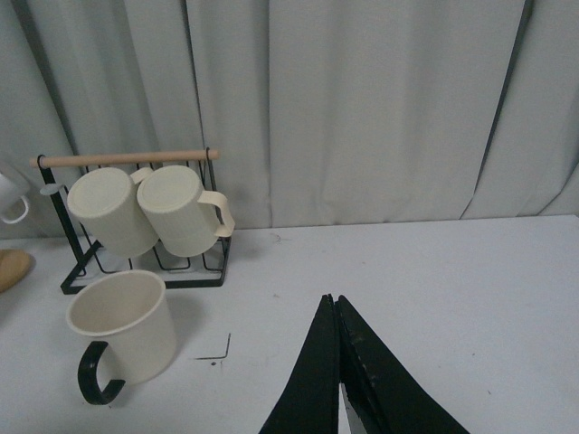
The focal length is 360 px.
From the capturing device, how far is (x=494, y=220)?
64.2cm

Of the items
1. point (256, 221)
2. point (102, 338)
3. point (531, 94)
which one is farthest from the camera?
point (256, 221)

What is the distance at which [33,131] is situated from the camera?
502 millimetres

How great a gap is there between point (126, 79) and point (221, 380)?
1.313 feet

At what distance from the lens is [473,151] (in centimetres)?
54.5

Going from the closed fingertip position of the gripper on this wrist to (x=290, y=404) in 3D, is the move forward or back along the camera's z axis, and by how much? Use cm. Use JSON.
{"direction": "back", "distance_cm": 3.8}

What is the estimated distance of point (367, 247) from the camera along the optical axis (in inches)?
22.93

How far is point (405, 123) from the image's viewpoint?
1.707 ft

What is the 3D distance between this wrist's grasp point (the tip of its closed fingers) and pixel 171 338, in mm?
335

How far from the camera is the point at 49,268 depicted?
558mm

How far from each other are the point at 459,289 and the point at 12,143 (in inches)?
26.14

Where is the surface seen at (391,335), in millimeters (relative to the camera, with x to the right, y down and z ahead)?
(120, 136, 425)

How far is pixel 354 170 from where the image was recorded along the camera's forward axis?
0.56 m

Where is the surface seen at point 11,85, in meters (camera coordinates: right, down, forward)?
(-0.364, -0.178, 0.466)

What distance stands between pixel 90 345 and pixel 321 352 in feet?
1.05

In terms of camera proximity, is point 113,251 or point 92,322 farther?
point 113,251

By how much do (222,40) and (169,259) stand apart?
1.016 feet

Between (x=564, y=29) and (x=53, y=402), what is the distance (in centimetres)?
72.4

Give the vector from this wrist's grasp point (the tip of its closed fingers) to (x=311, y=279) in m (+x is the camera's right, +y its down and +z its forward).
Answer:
(0.023, 0.061, 0.417)

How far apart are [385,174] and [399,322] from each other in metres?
0.24

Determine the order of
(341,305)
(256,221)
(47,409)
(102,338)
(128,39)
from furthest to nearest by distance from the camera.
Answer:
(256,221) → (128,39) → (47,409) → (102,338) → (341,305)

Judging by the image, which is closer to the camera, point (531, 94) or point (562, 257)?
point (531, 94)

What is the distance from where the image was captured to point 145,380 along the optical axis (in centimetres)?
37.5

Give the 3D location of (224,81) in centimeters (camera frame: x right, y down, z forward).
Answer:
(-8.5, -18.3, 47.1)

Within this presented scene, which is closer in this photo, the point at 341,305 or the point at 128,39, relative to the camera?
the point at 341,305

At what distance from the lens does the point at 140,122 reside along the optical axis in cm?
51.2

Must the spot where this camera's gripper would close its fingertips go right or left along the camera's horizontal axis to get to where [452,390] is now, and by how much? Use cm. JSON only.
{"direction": "right", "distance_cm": 15.7}
